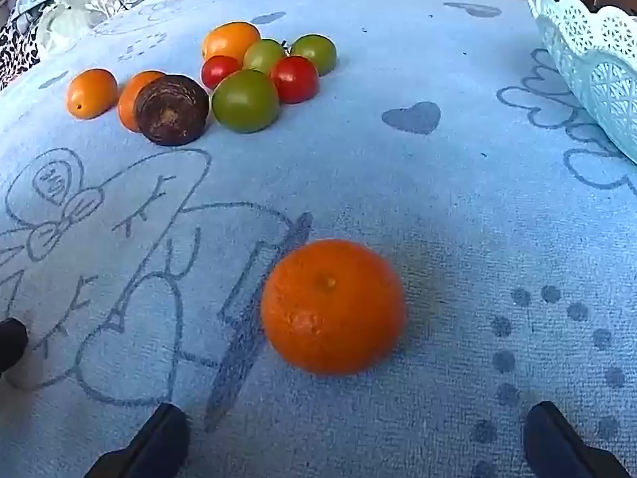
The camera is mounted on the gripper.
the orange at (331, 311) - width - 3.8 cm
camera-nearest of the orange at (331, 311) and the small red tomato at (294, 77) - the orange
dist the orange at (331, 311) to the small red tomato at (294, 77) - 16.9 cm
